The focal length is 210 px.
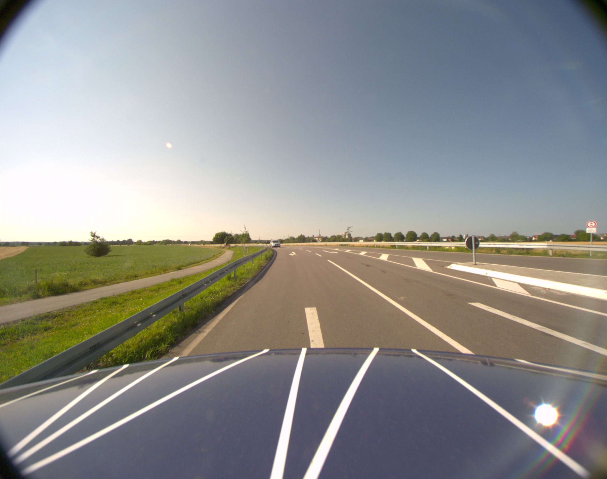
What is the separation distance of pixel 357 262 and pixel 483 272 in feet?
21.1

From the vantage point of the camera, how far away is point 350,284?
24.6 feet

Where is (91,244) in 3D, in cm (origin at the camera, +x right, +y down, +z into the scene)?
(-5459, 56, 5458)

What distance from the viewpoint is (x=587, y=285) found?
566 cm

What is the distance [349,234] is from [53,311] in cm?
4353

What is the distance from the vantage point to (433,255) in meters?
16.3

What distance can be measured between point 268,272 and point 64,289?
10.7 m

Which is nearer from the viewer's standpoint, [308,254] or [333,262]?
[333,262]

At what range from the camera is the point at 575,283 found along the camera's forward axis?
5923 millimetres

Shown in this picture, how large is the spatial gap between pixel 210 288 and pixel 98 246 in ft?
224

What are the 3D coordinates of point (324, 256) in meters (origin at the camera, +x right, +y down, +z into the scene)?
(1.69, 1.22, 18.15)

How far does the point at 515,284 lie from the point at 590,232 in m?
22.9

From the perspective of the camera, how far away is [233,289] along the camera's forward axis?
742cm

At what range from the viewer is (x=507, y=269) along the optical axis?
8.31m

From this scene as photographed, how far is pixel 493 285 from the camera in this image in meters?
6.69

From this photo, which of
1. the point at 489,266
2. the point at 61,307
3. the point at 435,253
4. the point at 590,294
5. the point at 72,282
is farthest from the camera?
the point at 435,253

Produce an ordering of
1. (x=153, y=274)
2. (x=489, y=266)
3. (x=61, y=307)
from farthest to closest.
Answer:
(x=153, y=274)
(x=489, y=266)
(x=61, y=307)

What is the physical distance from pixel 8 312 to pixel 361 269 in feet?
45.8

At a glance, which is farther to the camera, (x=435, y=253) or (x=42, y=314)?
(x=435, y=253)

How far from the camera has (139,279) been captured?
53.6 feet

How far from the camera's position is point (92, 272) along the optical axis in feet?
59.0

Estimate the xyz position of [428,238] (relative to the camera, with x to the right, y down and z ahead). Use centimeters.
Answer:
(2386, -62, 4121)
